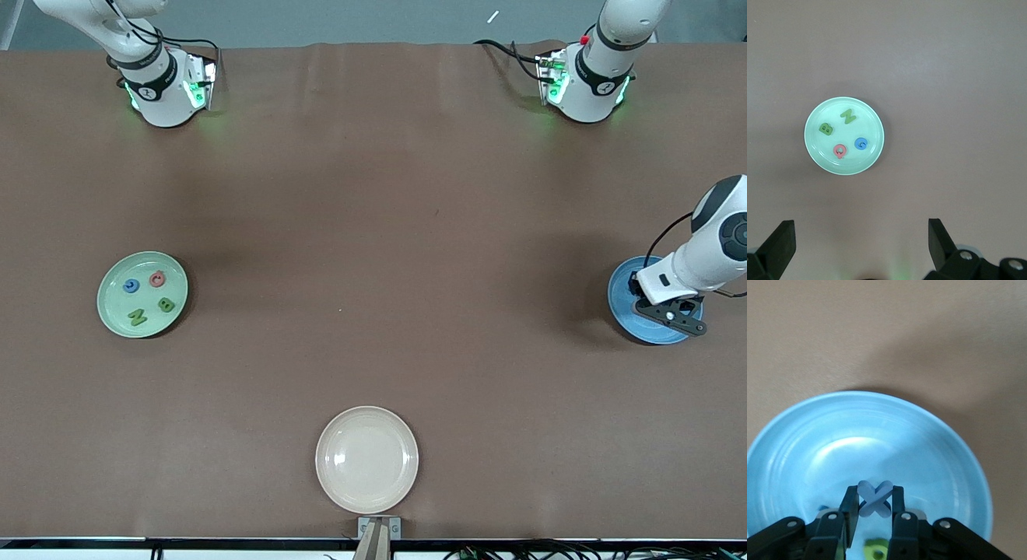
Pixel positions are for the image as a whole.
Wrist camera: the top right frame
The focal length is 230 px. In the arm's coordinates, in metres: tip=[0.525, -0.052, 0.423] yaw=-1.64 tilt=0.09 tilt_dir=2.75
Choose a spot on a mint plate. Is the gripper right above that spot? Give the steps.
Mint plate: pixel (864, 125)
Where the gripper would land: (875, 130)
Gap right in the picture ~ -0.028 m
Gap up in the picture ~ 0.014 m
Picture right, in the arm's axes = (cos(yaw), sin(yaw)) = (cos(-1.64), sin(-1.64)) = (-0.069, -0.998)
Picture up, in the arm's axes = (-sin(yaw), cos(yaw)) = (0.998, -0.069)
Move = gap right * picture right + gap up * picture up = -0.028 * (-0.069, -0.998) + 0.014 * (0.998, -0.069) = (0.016, 0.027) m
Target = tip + move = (0.525, -0.052) + (0.016, 0.027) = (0.541, -0.025) m
Length of the move = sqrt(0.016**2 + 0.027**2) = 0.031 m
Lined up (within 0.02 m)? 0.031 >= 0.02, so no
